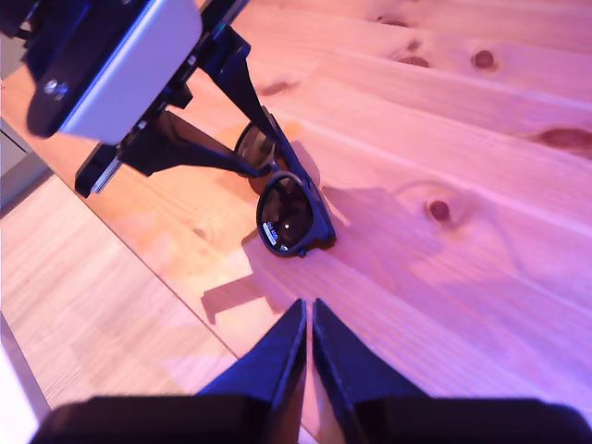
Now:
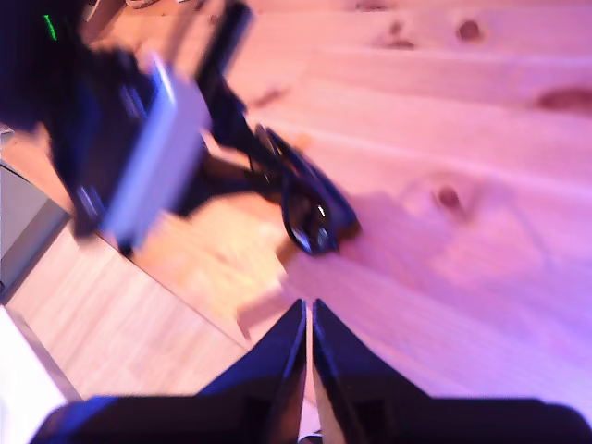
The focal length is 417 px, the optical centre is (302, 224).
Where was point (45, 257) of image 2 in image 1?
[8, 217]
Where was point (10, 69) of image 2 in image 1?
moved
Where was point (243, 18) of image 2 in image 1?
moved
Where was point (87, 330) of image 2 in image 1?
[36, 299]
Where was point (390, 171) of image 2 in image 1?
[386, 177]
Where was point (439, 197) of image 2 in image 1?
[431, 210]
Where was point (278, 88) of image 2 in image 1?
[288, 80]
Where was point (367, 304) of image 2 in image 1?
[341, 301]
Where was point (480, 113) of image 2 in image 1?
[483, 137]
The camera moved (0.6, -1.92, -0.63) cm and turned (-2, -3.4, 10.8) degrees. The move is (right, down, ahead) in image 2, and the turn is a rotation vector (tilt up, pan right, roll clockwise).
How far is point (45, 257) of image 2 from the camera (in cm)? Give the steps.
In image 1: (8, 217)
Lens distortion: small
Corrected for the turn = (8, 217) rotated by (2, 3.4, -10.8) degrees = (46, 254)
Parallax in y = 254 - 257 = -3 px, too small to triangulate
Depth by eye ≈ 206.9 cm
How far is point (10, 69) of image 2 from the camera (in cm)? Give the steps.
In image 1: it moved, so can't triangulate
Depth by eye ≈ 18.1 cm
